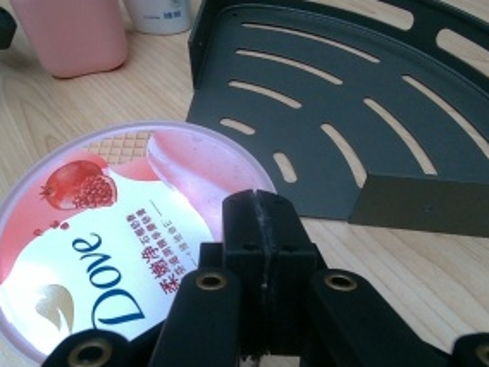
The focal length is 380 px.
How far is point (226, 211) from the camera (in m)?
0.10
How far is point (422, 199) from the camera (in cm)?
17.3
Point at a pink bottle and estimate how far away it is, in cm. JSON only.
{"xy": [73, 28], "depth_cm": 25.6}
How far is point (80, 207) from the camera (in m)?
0.12
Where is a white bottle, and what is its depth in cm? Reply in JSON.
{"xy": [157, 18], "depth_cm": 30.5}
